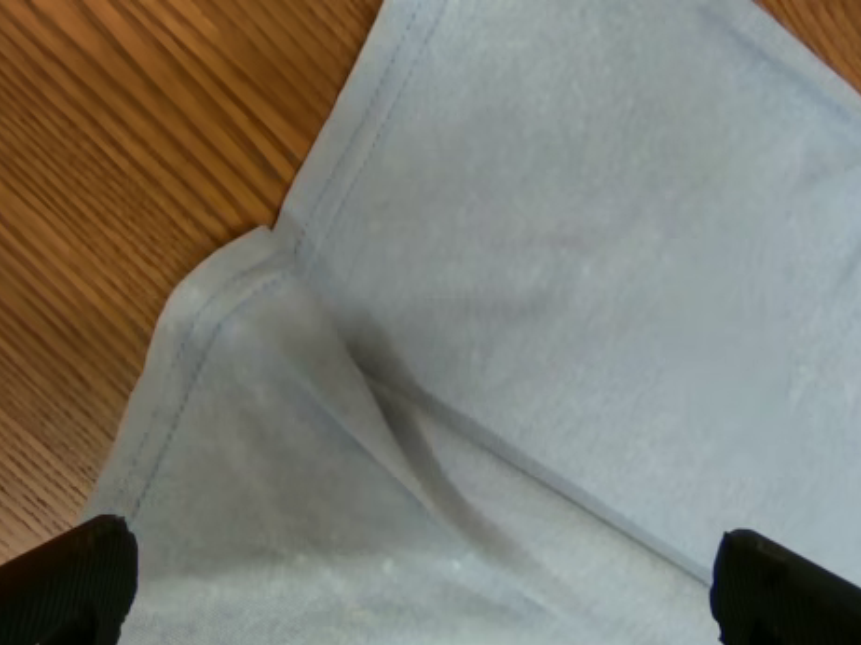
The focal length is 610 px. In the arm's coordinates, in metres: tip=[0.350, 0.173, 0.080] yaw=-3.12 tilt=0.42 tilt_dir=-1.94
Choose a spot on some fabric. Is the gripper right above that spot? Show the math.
Fabric: pixel (610, 325)
Where the gripper would land: (375, 428)
Error right in the image ≈ 0.074 m
Error up in the image ≈ 0.031 m
Image right, in the arm's axes = (cos(yaw), sin(yaw)) = (cos(-3.12), sin(-3.12)) = (-1.000, -0.022)
Image up, in the arm's axes = (-sin(yaw), cos(yaw)) = (0.022, -1.000)
Move = error right × image right + error up × image up = 0.074 × (-1.000, -0.022) + 0.031 × (0.022, -1.000) = (-0.073, -0.033) m
New position = tip + move = (0.350, 0.173) + (-0.073, -0.033) = (0.277, 0.140) m
Length of the move = √((-0.073)² + (-0.033)²) = 0.080 m
Lined up (within 0.02 m)? 0.080 ≥ 0.02, so no
